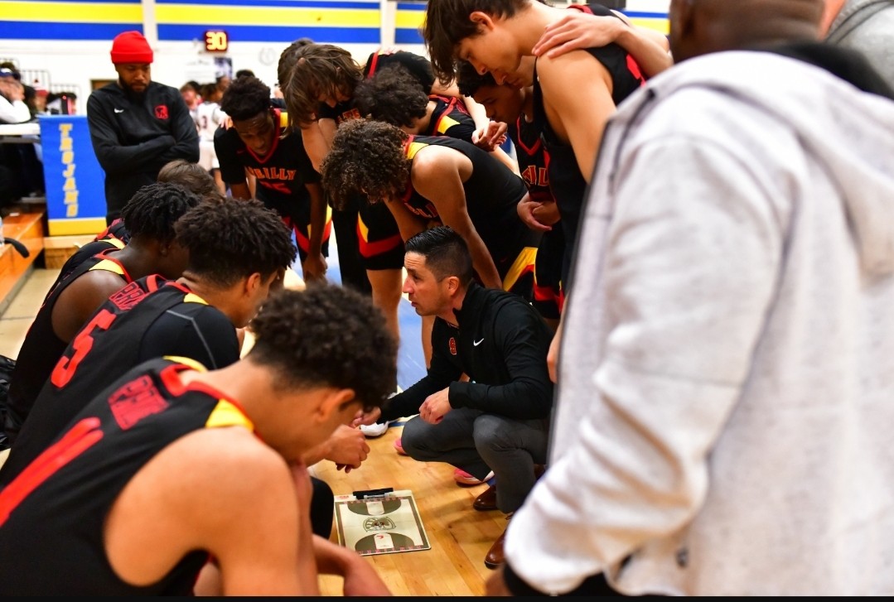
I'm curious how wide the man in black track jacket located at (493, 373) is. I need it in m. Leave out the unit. 0.54
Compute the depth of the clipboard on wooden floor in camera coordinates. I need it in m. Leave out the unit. 3.63
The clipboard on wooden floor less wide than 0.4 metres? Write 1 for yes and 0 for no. 1
